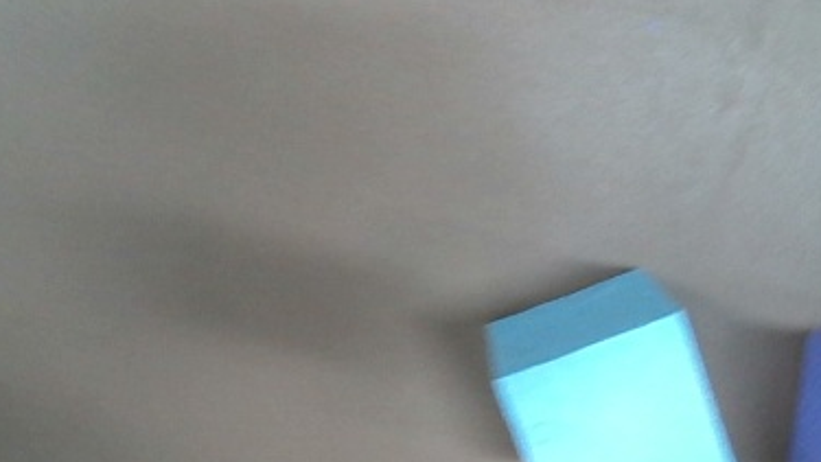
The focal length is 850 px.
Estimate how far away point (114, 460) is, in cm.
34.7
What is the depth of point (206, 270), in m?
0.320
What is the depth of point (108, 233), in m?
0.318
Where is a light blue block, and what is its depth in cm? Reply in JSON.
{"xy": [611, 406], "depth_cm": 26.6}
